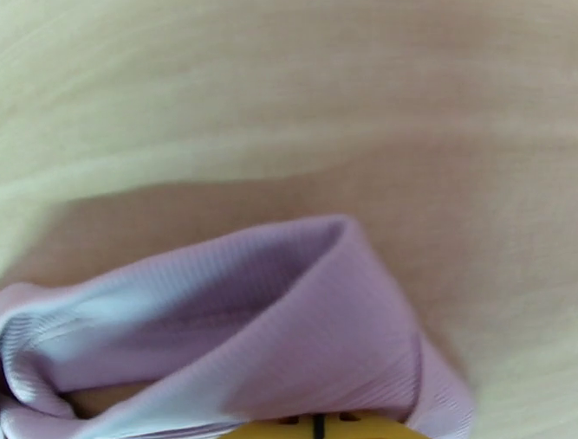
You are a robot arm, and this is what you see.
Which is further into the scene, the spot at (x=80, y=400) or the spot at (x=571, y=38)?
the spot at (x=80, y=400)
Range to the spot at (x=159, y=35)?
76 millimeters
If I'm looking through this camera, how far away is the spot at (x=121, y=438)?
89 millimeters
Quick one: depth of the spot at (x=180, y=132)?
81 millimeters
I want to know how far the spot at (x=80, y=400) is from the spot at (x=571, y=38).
194 millimeters
